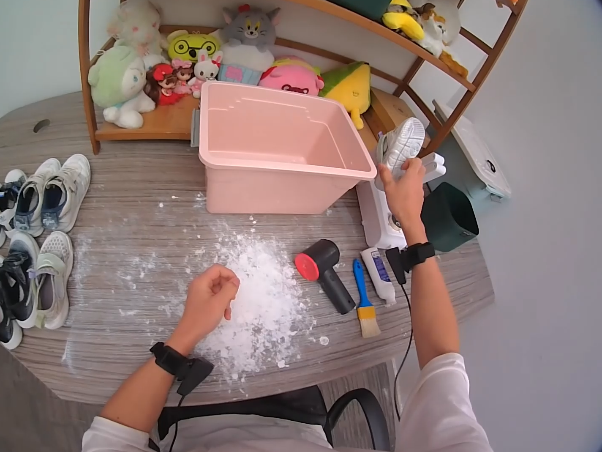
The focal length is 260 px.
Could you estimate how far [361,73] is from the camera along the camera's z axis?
69.4 cm

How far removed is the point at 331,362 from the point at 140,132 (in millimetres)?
625

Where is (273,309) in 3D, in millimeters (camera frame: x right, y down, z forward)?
(-49, 152, 456)

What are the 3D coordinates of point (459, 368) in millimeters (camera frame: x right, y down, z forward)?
(241, 205, 287)

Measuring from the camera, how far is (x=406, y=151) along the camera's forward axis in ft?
1.570

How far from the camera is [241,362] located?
38.7 cm

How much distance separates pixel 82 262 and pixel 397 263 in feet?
1.929

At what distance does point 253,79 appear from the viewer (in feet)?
2.030

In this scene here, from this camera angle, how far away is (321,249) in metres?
0.491

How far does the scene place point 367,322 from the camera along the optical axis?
1.667 ft

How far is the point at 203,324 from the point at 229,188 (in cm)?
23.0

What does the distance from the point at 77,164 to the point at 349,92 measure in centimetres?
76.2

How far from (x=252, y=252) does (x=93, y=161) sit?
0.431m

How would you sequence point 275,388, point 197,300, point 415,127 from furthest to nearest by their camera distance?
1. point 415,127
2. point 275,388
3. point 197,300

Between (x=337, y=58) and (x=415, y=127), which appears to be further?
(x=337, y=58)

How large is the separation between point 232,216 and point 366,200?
337 mm

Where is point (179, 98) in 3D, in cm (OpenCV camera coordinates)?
(-30.6, -33.4, 56.1)

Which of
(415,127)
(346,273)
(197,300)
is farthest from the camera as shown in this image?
(346,273)

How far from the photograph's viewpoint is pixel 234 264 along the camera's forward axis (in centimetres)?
47.1

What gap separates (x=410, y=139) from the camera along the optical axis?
0.463m

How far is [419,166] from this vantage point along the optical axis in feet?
1.533

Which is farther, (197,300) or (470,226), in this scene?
(470,226)

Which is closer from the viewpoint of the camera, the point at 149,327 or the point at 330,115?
the point at 149,327
